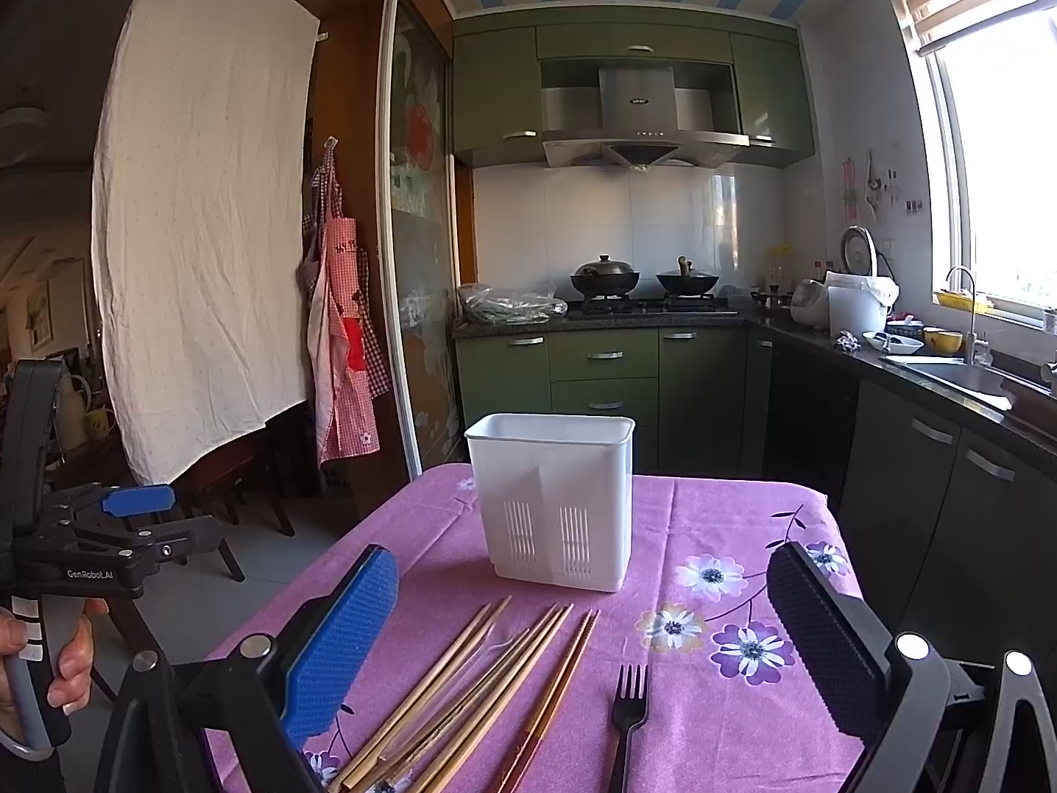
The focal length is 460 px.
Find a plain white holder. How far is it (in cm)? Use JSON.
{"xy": [553, 499], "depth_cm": 38.8}
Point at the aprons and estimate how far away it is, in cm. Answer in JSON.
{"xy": [344, 352], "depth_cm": 125.3}
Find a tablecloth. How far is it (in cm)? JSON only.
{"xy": [727, 750], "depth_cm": 23.7}
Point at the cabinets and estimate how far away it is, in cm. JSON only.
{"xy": [601, 367], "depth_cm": 192.9}
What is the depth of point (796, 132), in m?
1.671
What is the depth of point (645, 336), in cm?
187.8
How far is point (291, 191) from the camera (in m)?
1.096
